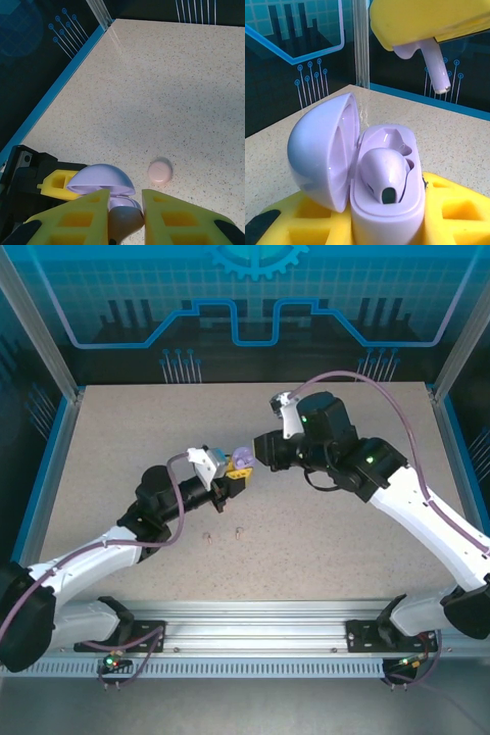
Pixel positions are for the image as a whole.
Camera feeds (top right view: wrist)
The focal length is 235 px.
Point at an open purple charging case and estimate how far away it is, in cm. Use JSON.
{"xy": [386, 226], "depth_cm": 5.4}
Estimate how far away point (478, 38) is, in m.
0.645
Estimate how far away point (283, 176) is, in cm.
46.1
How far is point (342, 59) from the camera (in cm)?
81.3
